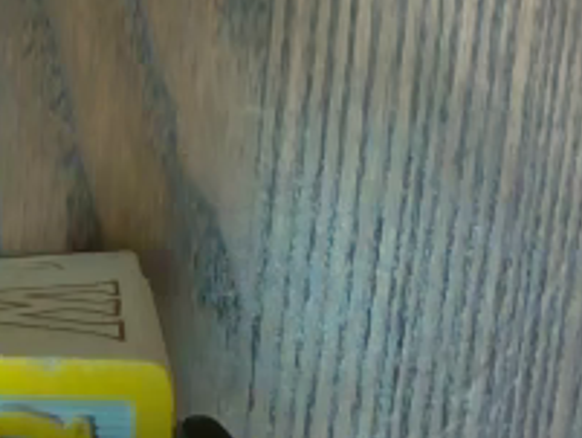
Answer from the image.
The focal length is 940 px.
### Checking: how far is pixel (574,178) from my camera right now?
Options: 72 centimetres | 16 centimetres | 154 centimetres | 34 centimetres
16 centimetres

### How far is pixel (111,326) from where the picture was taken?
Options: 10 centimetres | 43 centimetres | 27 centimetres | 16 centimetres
10 centimetres

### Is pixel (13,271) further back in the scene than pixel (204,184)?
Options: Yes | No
No

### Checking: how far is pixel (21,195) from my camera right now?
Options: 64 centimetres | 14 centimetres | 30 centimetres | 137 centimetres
14 centimetres

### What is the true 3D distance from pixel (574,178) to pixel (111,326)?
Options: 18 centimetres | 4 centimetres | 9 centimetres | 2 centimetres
9 centimetres

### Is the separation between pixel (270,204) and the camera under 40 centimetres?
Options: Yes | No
Yes

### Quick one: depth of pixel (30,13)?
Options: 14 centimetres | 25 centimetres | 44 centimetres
14 centimetres

